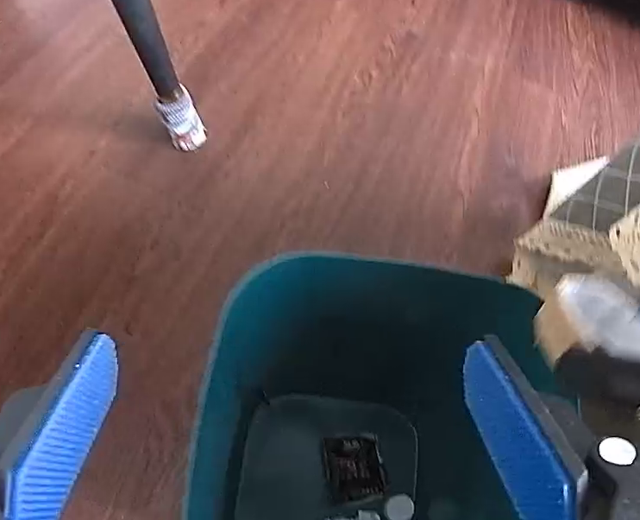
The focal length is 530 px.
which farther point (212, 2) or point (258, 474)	Point (212, 2)
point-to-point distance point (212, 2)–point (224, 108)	27.0 centimeters
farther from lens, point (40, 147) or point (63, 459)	Point (40, 147)
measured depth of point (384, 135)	74.7 centimeters
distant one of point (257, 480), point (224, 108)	Point (224, 108)
